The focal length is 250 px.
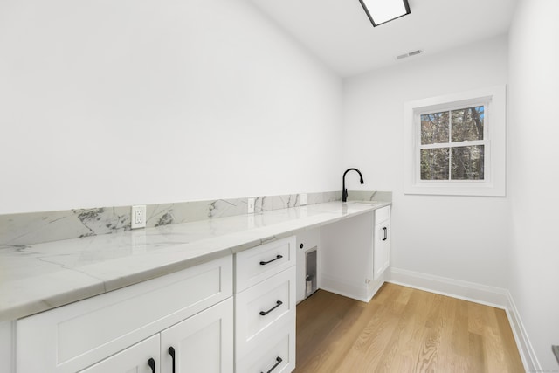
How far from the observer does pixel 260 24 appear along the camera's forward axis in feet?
6.49

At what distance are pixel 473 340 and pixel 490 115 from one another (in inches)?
77.8

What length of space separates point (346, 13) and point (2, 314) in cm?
247

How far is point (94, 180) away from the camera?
1104mm

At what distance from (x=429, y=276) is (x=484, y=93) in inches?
72.7

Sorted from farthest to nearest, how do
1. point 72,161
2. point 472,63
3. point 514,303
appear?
point 472,63
point 514,303
point 72,161

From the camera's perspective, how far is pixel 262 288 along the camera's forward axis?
1.11 metres

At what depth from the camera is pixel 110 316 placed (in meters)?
0.62

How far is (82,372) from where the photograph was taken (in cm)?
57

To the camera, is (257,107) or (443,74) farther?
(443,74)

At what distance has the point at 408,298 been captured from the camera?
240 cm

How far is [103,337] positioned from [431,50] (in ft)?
10.6

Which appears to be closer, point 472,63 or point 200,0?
point 200,0

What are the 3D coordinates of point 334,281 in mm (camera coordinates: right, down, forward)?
(562, 965, 2525)

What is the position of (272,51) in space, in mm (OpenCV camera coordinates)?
(-55, -1139, 2096)

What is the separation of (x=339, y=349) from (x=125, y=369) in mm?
1422

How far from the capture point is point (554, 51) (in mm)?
1135

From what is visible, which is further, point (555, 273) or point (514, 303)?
point (514, 303)

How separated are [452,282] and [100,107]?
3.13 meters

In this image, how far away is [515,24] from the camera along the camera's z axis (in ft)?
6.30

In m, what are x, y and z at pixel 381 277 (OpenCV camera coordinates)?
(1.11, 0.99, 2.72)

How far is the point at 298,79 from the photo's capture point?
2.40 m

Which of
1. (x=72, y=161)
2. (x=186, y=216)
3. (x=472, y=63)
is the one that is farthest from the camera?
(x=472, y=63)
